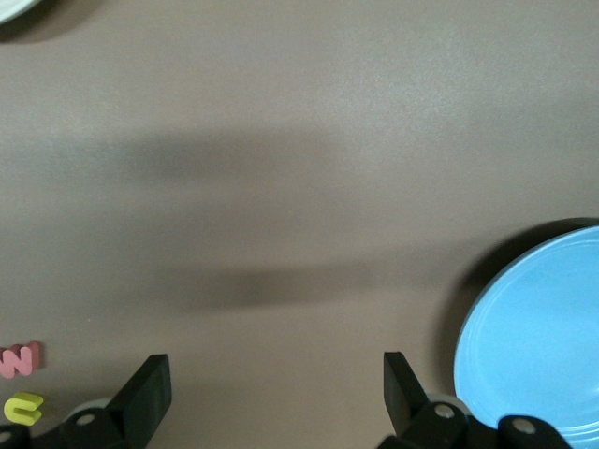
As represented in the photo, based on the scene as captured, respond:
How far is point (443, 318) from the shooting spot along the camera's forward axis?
0.876ft

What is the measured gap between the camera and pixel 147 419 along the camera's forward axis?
0.413ft

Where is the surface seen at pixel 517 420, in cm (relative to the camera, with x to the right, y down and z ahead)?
(5.9, 5.3, 9.8)

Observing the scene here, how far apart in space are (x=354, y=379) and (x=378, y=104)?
204 millimetres

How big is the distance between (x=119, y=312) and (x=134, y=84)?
16.3 centimetres

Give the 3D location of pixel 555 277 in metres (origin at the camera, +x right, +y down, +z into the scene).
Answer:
(0.181, 0.037, 0.255)

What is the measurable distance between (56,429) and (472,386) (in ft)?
0.864

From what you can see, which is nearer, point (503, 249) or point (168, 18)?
point (168, 18)

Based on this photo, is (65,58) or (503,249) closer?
(65,58)

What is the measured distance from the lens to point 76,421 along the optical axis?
0.101 meters

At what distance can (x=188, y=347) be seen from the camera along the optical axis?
0.907 ft

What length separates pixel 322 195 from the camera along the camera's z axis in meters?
0.245

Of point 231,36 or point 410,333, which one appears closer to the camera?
point 231,36

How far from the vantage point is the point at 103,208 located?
0.249 m

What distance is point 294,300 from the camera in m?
0.265

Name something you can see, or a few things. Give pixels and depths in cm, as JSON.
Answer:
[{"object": "sky-blue plate", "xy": [533, 346], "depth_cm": 26.9}]

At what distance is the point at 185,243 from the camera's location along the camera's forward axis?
0.255m

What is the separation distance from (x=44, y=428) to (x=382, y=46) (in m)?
0.391
